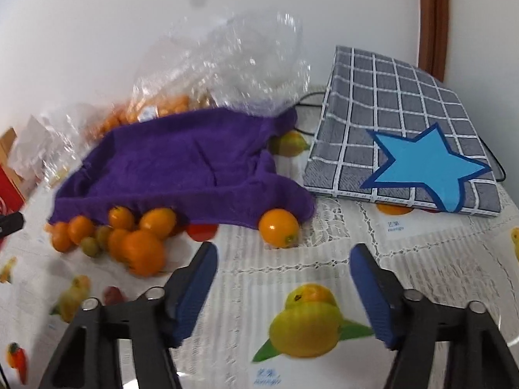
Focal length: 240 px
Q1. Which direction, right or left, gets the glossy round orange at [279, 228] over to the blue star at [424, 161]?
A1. Right.

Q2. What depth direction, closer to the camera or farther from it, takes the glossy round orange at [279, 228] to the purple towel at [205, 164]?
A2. Farther.

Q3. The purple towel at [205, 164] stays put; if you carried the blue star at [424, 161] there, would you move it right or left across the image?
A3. Left.

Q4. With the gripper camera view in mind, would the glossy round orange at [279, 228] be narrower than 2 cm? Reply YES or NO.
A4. NO.

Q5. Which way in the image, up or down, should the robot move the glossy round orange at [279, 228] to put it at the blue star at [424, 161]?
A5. Up.

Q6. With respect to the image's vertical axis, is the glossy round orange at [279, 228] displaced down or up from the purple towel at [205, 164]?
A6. Down.

